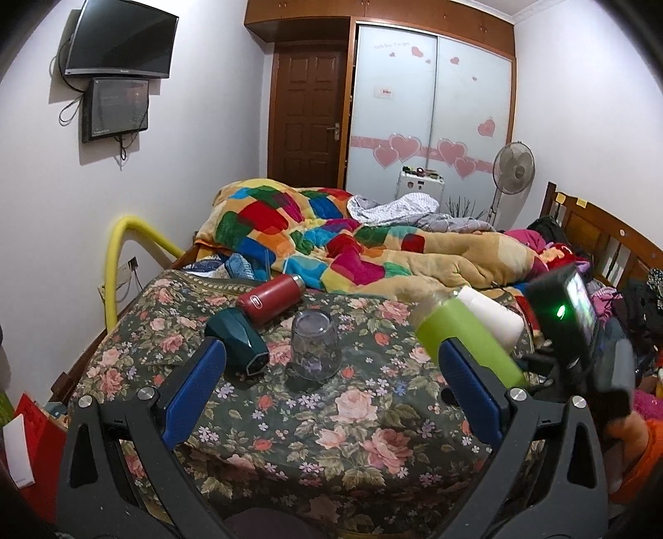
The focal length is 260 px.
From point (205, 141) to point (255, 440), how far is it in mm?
2024

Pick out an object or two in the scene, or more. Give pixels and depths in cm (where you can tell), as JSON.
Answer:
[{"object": "dark teal cup", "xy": [240, 344], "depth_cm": 31.3}, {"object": "colourful quilt", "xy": [331, 240], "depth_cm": 87.5}, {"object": "red flask", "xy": [272, 299], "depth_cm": 41.3}, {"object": "clear glass", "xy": [314, 350]}, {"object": "floral bedspread", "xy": [331, 422], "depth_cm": 27.9}, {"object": "yellow rail", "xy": [112, 266]}]

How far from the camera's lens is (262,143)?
2691 millimetres

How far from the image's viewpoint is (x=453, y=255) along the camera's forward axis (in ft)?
2.615

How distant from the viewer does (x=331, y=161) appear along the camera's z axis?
2.693m

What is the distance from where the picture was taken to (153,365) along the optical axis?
1.124 ft

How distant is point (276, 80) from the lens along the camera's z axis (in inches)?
89.87

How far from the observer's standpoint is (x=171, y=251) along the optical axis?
1.340 m

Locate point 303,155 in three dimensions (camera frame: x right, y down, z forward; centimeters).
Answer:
(-33.4, -127.6, 270.9)

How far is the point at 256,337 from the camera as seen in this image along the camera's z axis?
0.335m

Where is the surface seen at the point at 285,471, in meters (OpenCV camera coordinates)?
(-0.054, 0.234, 0.219)

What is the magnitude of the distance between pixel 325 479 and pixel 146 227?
1.437m

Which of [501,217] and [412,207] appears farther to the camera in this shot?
[501,217]

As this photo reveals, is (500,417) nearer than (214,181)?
Yes

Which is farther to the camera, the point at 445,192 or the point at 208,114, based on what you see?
the point at 445,192

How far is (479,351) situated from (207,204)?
211.1 cm

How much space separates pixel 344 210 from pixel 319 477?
1072mm

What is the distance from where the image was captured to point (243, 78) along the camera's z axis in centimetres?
186.4
